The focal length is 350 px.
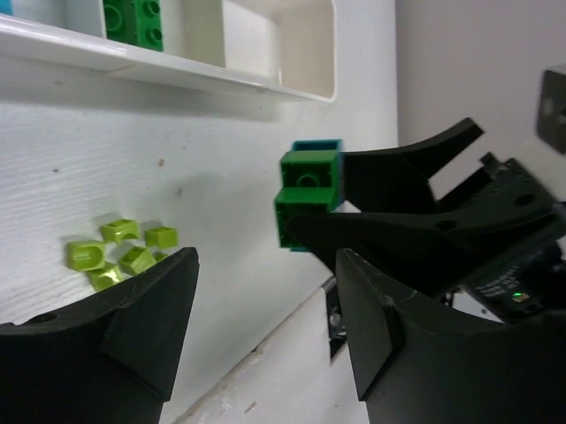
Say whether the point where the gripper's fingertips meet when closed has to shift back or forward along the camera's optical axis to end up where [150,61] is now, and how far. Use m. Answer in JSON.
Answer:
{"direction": "forward", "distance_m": 0.019}

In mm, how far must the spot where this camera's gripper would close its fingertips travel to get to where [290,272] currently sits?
259

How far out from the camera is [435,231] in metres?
0.162

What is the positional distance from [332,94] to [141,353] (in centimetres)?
29.7

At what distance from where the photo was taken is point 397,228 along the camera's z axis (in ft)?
0.560

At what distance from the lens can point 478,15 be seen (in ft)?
1.980

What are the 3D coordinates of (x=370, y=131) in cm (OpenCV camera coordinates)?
(14.3, -14.2, 57.1)

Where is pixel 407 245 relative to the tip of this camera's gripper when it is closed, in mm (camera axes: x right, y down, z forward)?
(68, -2, 25)

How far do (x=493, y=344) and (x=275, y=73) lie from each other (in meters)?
0.345

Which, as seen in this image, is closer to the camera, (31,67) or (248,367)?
(31,67)

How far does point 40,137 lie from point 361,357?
0.195m

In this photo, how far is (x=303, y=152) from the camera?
0.209 metres

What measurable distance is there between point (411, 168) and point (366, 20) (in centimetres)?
38.7

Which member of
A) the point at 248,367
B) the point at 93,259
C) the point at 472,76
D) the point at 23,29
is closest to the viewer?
the point at 23,29

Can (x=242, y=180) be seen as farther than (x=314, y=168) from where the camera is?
Yes

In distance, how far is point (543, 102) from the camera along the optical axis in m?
0.203

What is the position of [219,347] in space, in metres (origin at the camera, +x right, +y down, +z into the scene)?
(-0.059, 0.119, 0.315)

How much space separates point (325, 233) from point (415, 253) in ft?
0.154

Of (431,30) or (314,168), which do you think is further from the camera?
(431,30)

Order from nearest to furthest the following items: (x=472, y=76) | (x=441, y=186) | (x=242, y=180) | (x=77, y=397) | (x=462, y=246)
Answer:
(x=77, y=397), (x=462, y=246), (x=242, y=180), (x=472, y=76), (x=441, y=186)

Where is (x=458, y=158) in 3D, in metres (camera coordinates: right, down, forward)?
(0.347, -0.117, 0.687)

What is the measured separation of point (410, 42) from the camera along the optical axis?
67.3 cm

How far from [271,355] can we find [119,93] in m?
0.299

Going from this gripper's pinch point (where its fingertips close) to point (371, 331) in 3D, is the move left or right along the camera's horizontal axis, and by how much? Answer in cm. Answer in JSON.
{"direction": "right", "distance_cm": 3.0}

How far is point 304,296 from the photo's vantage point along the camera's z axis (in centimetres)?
43.7

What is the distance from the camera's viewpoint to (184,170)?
0.875 feet

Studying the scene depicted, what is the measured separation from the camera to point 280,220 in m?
0.196
